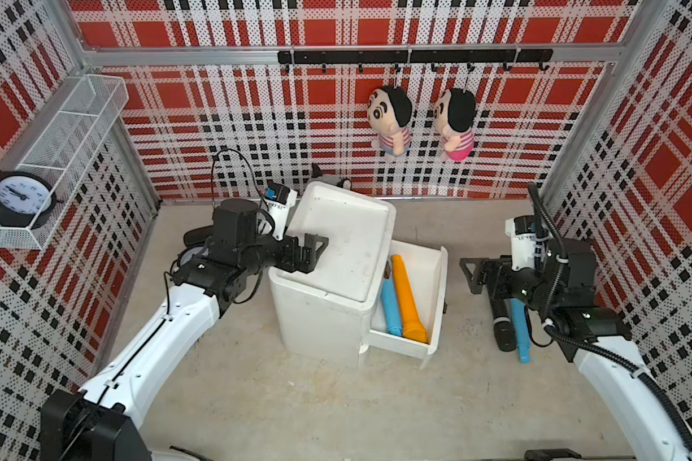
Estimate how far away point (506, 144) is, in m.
1.15
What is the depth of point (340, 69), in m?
0.96
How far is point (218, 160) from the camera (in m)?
1.18
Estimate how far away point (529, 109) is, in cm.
105.4
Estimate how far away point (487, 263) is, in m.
0.70
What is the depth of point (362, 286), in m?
0.76
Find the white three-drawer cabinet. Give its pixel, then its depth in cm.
(327, 312), 73.2 cm
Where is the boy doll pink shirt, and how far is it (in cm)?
(455, 110), 94.8 cm
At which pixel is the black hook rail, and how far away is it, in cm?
(396, 58), 90.3 cm
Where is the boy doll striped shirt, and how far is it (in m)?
(390, 108), 0.927 m
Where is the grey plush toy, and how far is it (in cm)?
(317, 175), 100.0 cm
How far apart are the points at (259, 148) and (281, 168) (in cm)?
9.5
